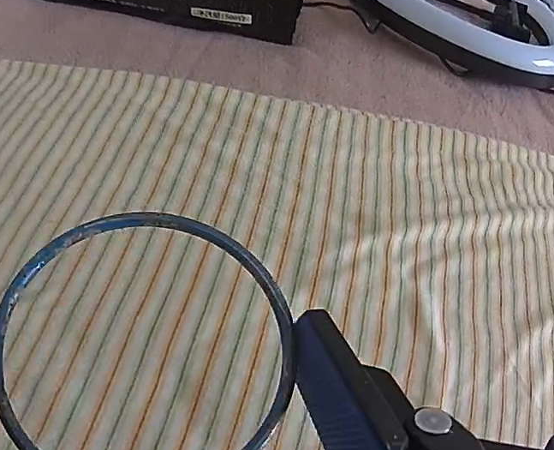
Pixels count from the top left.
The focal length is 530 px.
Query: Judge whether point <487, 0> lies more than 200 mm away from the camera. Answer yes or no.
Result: yes
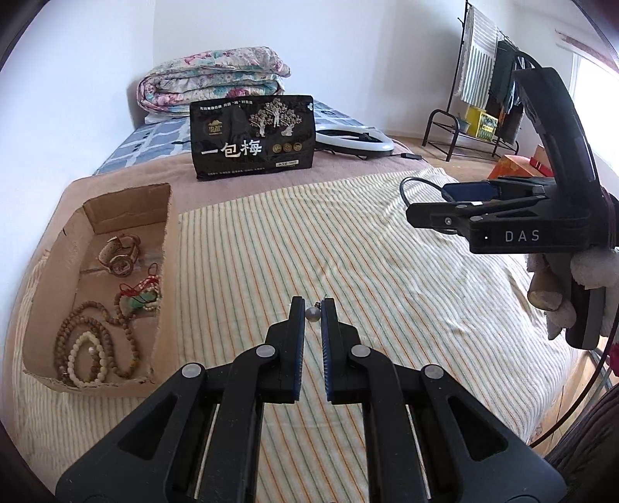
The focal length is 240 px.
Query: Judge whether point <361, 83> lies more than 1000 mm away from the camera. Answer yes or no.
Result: yes
